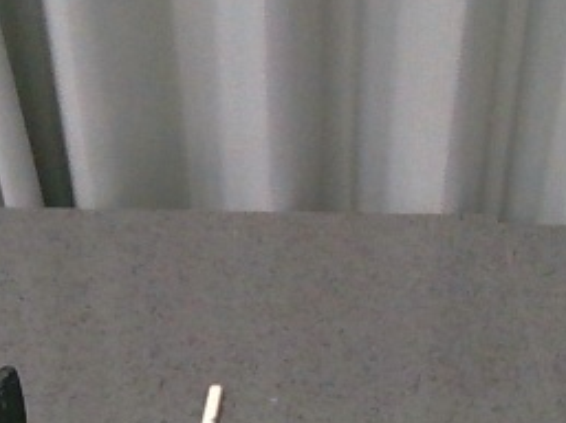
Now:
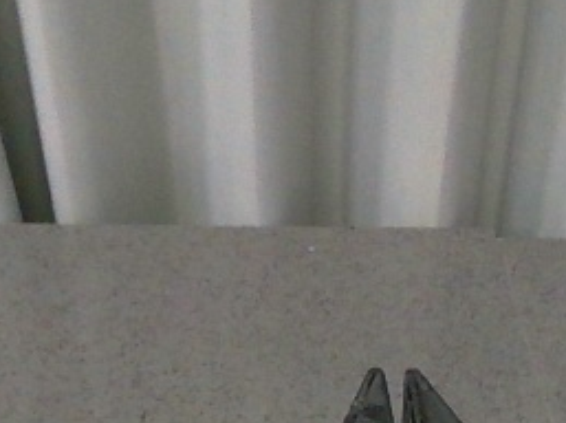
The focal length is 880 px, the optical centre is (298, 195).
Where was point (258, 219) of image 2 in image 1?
[270, 204]
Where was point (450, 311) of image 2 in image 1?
[453, 291]
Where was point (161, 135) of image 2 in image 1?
[178, 124]
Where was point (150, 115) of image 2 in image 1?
[167, 105]
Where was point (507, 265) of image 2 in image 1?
[508, 249]
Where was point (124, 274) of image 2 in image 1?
[142, 254]
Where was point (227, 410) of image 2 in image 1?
[241, 379]
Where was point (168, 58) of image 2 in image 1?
[185, 50]
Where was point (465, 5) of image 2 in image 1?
out of view
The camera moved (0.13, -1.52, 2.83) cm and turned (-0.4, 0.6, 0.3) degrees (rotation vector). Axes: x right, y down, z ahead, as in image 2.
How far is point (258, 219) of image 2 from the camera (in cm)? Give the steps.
Same point in image 1: (270, 204)
Lens distortion: small
Corrected for the turn = (270, 204) rotated by (0.4, -0.6, -0.3) degrees = (261, 198)
Shift in y = 198 − 219 = -21 px
Pixels from centre = 198 − 195 = 3 px
Depth = (focal length × move down − pixels from centre × move ahead) / shift = (880 × (-1.52) − 3 × 2.83) / (-21) = (-1337.6 − 8.49) / (-21) = -1346.09 / (-21) = 64.1 cm
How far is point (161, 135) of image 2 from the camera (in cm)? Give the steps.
Same point in image 1: (178, 124)
Lens distortion: small
Corrected for the turn = (178, 124) rotated by (0.4, -0.6, -0.3) degrees = (168, 118)
Shift in y = 118 − 135 = -17 px
Pixels from centre = 118 − 195 = -77 px
Depth = (focal length × move down − pixels from centre × move ahead) / shift = (880 × (-1.52) − (-77) × 2.83) / (-17) = (-1337.6 − (-217.91)) / (-17) = -1119.69 / (-17) = 65.9 cm
